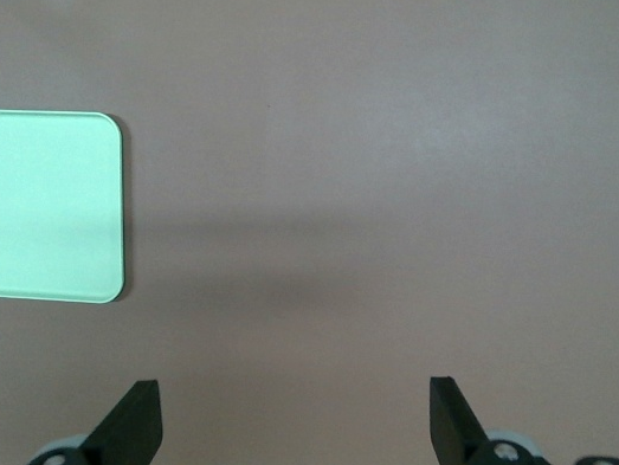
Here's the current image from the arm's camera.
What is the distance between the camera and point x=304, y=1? 58 centimetres
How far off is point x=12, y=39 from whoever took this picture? 63 centimetres
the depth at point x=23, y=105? 64 centimetres
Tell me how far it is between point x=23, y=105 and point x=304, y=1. 41 centimetres
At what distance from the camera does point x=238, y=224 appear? 63 centimetres
